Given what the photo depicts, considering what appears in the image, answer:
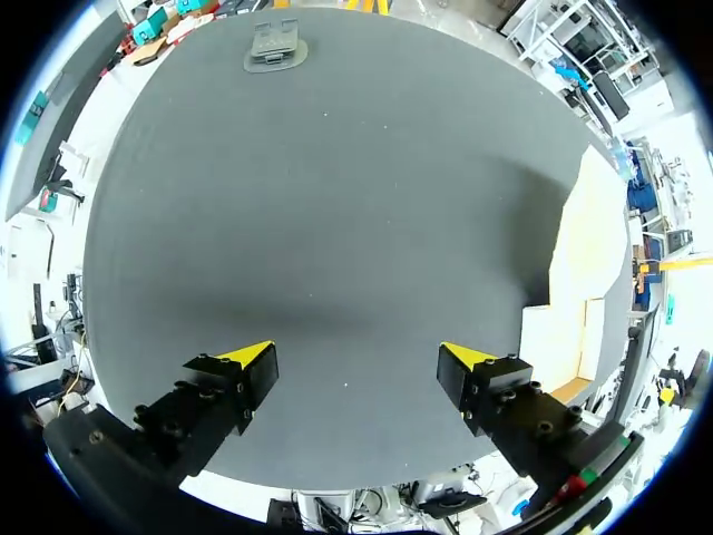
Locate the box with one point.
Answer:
(579, 294)

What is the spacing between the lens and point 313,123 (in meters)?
0.199

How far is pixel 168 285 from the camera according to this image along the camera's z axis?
0.166 m

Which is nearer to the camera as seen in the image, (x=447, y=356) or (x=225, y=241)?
(x=447, y=356)

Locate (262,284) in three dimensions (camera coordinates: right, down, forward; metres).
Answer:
(-0.079, 0.019, 0.182)

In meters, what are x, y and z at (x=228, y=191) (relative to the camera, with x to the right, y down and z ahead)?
(-0.116, -0.063, 0.182)

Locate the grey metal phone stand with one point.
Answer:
(273,47)

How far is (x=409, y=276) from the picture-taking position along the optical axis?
0.661 feet

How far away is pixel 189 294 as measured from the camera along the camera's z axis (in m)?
0.170

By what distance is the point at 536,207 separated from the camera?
0.237m

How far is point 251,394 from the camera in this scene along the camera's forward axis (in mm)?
71

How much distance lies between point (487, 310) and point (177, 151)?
0.367 m

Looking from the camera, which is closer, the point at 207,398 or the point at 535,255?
the point at 207,398

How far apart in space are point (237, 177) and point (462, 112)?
0.883 ft

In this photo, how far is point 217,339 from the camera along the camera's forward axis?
17.1 cm

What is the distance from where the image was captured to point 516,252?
0.736 feet

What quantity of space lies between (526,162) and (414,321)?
0.266 meters

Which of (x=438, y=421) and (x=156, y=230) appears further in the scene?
(x=438, y=421)

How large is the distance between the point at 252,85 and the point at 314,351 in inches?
11.38
